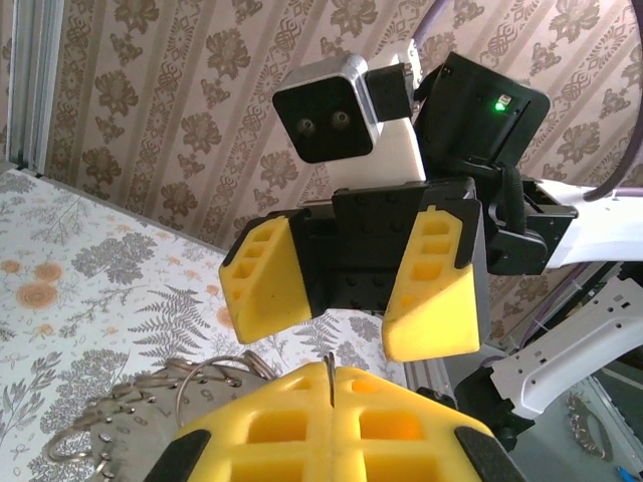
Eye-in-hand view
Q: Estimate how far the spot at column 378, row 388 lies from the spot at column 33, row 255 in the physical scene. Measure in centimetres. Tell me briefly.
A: 57.4 cm or so.
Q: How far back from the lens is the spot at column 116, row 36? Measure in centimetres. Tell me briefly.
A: It's roughly 57.5 cm from the lens.
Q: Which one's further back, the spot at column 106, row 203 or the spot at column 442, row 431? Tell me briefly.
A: The spot at column 106, row 203 is more distant.
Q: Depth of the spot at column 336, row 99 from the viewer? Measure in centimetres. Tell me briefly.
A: About 17.0 cm.
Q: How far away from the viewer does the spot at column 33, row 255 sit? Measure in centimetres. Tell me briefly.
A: That's 50.1 cm.
